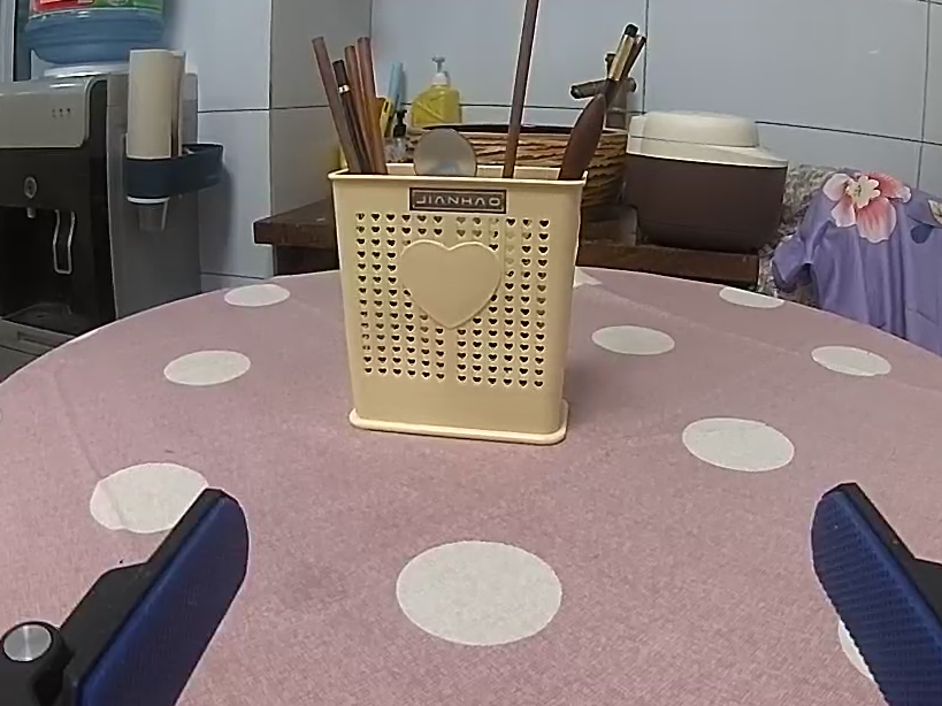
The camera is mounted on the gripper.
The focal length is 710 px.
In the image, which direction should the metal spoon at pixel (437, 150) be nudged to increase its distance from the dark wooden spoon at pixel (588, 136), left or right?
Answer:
left
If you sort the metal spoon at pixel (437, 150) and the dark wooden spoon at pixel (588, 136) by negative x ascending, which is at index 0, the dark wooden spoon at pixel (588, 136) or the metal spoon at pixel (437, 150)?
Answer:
the dark wooden spoon
